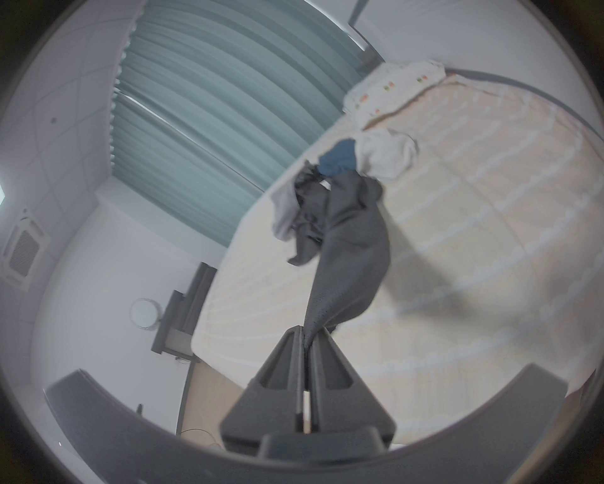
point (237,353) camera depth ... 18 inches
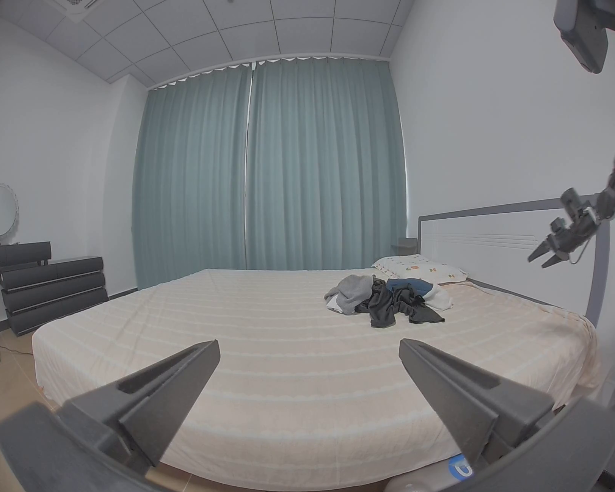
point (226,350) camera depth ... 19 inches
